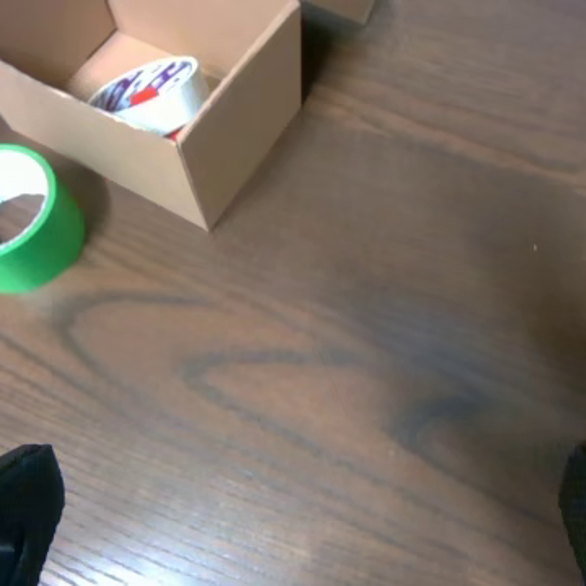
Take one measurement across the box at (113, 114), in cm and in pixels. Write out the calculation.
Physical size ≈ 22.0 cm
Edge pixels: (0, 114), (293, 114)
Size in pixels = 293 - 0 = 293 px
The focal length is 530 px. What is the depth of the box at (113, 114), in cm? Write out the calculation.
Depth = focal length * physical size / size in pixels = 530 * 22.0 / 293 = 39.8 cm
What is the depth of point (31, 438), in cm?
32.3
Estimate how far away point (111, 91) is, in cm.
39.7
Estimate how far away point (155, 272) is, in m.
0.367
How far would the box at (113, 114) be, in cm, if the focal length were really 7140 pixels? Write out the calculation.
Depth = focal length * physical size / size in pixels = 7140 * 22.0 / 293 = 536.1 cm
